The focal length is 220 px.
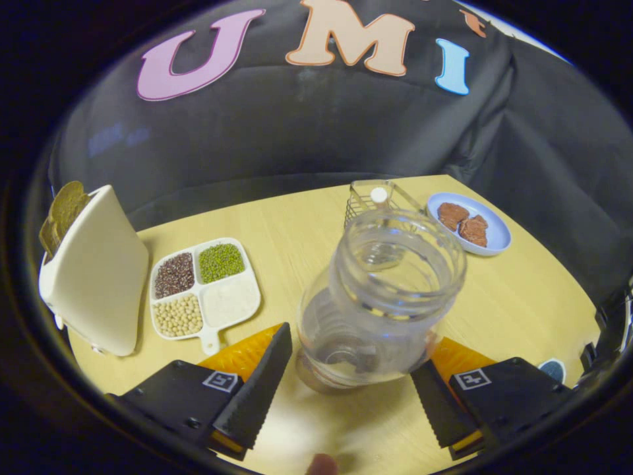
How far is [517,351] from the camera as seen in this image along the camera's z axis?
15.2 centimetres

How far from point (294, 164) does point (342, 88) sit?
0.248 m

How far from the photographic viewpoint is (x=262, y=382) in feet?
0.266

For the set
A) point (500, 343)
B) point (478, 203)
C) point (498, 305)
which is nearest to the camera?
point (500, 343)

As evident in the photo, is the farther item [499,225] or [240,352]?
[499,225]

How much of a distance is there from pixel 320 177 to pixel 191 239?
36.4 centimetres

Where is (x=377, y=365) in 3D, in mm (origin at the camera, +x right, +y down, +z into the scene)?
(26, 70, 83)

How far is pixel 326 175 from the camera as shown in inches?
21.68

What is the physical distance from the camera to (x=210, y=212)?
376 millimetres

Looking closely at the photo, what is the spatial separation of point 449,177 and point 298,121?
1.627 feet

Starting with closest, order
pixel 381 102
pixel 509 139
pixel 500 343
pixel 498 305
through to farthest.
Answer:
1. pixel 500 343
2. pixel 498 305
3. pixel 381 102
4. pixel 509 139

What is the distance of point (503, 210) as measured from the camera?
69.0cm

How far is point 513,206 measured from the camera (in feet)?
2.099

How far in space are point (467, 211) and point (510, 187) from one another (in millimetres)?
589

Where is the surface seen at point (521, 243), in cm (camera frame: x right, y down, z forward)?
(45.7, 0.8, 32.6)

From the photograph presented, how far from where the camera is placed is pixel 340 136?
485mm

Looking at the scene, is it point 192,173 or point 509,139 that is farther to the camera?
point 509,139

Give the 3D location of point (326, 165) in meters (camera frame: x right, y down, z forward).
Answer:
(0.019, -0.212, 0.532)

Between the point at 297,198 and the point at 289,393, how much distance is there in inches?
14.37

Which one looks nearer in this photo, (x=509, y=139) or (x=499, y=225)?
(x=499, y=225)

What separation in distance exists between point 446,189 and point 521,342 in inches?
18.29

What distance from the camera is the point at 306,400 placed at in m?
0.145

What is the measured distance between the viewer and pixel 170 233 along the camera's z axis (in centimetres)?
33.1
